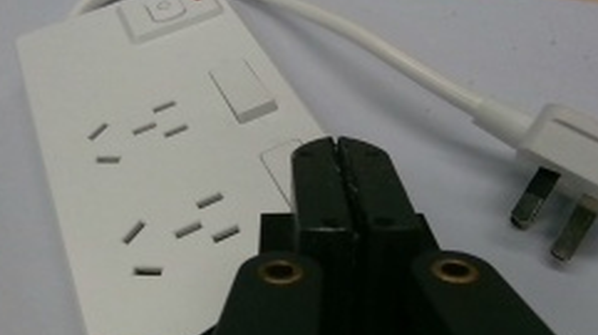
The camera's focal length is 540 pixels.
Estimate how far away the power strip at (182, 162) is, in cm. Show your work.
Actual size: about 8.5 cm
Endpoints: (54, 195), (321, 128)
Apparent size = sqrt((321 - 54)^2 + (195 - 128)^2) = 275 px
Depth = focal length * actual size / apparent size = 540 * 8.5 / 275 = 16.7 cm
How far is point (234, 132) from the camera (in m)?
0.174
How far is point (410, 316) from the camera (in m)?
0.072
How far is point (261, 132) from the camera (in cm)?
17.3
